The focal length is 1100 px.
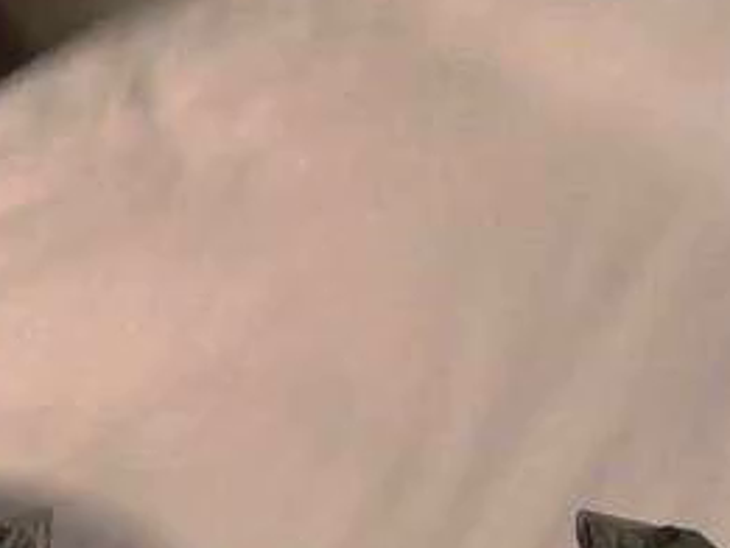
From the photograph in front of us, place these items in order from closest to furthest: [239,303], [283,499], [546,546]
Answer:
[546,546]
[283,499]
[239,303]

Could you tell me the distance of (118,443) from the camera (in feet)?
2.11

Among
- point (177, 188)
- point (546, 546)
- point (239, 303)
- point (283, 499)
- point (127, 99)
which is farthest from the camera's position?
point (127, 99)

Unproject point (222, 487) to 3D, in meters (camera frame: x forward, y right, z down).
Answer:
(0.557, -0.074, 0.110)

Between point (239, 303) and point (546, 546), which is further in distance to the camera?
point (239, 303)

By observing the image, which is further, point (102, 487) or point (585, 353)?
point (102, 487)

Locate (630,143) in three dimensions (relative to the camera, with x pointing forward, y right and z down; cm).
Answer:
(62.3, 14.6, -7.2)

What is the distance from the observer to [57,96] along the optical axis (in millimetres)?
1506

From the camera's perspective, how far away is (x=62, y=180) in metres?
1.13

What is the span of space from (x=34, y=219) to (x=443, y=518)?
0.70 meters

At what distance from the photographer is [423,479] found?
49.2cm

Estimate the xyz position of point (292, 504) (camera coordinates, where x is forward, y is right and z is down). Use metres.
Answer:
(0.522, -0.035, 0.110)

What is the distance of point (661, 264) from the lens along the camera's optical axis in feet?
1.73

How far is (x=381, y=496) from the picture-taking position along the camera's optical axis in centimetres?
49.7

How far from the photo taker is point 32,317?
839mm

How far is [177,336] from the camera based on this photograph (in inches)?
28.12

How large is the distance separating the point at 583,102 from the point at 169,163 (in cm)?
43.9

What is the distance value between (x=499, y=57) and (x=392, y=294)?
0.916ft

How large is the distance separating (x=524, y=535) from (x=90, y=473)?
290mm

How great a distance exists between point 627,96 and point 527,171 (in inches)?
2.87

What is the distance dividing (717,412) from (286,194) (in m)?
0.43

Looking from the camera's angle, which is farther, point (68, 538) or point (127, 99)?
point (127, 99)

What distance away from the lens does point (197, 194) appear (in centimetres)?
89.1
